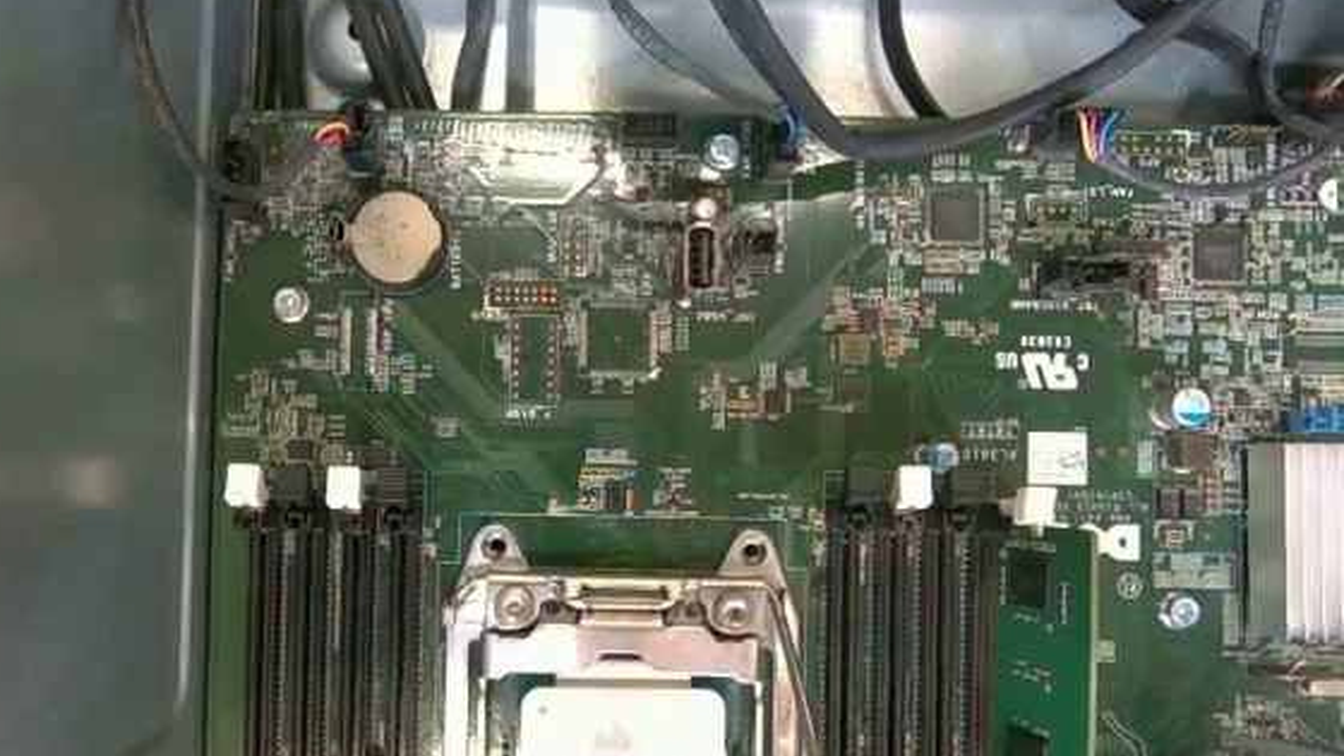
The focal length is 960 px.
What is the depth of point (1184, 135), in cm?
20.9
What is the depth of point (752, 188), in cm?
21.0
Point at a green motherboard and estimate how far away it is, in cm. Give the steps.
Location: (978, 378)
Edges: (212, 537), (1246, 567)
Span in the image = √((1246 - 212)² + (567 - 537)²) = 1034 px
Physical span ≈ 22.5 cm
Depth = focal length × physical span / span in the image = 960 × 22.5 / 1034 = 20.9 cm
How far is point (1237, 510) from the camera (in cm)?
20.5
